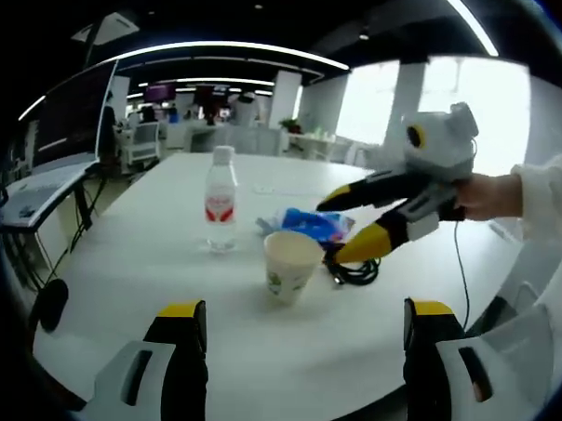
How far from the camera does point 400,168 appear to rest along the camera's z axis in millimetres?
204

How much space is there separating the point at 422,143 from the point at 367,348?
24.6cm

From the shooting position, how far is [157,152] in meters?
2.35

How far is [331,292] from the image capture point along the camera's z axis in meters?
0.28

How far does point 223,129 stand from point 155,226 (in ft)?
4.41

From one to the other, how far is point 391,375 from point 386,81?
3953 millimetres

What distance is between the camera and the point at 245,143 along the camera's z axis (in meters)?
1.49

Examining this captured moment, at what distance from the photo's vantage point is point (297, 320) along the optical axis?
0.23m

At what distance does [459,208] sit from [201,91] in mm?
3554

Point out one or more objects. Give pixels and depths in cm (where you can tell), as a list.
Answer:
- white table [261, 352]: 18.1 cm
- coiled black cable [355, 272]
- white paper cup [289, 262]
- clear water bottle [220, 199]
- blue packet [308, 222]: 40.6 cm

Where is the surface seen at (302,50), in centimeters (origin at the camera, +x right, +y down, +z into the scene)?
(38.6, -364.8, 338.4)

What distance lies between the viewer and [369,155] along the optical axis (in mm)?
2916

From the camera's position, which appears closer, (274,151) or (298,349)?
(298,349)

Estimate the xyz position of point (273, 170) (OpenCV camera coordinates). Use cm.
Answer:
(-3.7, -17.9, 87.5)

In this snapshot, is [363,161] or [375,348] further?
[363,161]

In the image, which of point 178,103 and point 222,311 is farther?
point 178,103

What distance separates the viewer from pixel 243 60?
3.89 m

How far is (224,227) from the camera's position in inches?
12.10
